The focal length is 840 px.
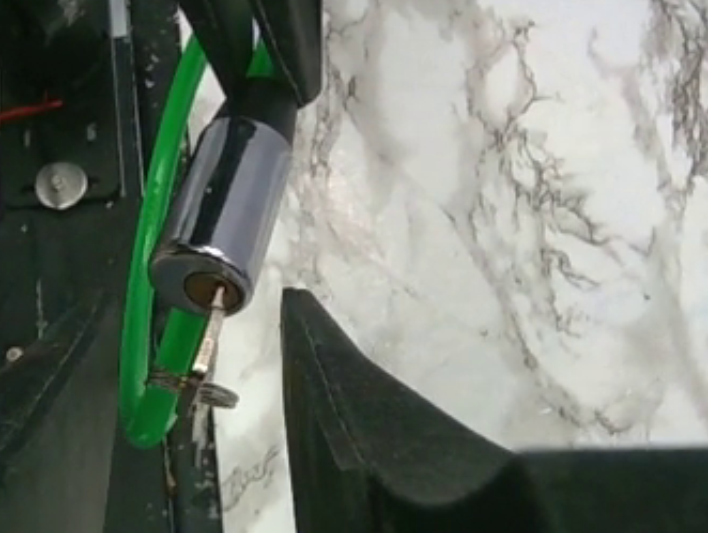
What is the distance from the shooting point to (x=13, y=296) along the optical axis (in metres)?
0.45

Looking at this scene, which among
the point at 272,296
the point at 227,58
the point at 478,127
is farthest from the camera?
the point at 478,127

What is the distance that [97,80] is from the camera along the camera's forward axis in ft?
1.60

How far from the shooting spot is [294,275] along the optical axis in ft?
1.55

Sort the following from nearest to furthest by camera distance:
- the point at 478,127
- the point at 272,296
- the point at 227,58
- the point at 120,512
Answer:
the point at 227,58 → the point at 120,512 → the point at 272,296 → the point at 478,127

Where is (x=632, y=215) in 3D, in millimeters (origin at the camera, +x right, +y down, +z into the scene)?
(157, -30, 503)

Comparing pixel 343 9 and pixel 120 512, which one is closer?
pixel 120 512

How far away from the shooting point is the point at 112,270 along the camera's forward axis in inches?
18.21

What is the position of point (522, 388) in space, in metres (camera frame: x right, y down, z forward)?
(0.088, 0.064, 0.467)

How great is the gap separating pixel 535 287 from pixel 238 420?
0.586 ft

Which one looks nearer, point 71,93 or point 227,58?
point 227,58

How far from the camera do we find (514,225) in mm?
494

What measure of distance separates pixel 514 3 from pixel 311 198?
0.19m

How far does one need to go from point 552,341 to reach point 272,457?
0.16 metres

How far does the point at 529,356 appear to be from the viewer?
473 millimetres

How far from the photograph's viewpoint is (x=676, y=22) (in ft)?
1.79

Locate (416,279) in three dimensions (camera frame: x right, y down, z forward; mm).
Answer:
(33, 7, 479)

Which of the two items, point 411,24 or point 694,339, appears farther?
point 411,24

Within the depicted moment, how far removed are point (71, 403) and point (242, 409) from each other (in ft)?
1.18

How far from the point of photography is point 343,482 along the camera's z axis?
2.74 inches

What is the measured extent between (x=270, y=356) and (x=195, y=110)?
0.16 metres

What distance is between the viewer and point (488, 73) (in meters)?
0.52

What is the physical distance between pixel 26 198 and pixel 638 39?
15.19 inches
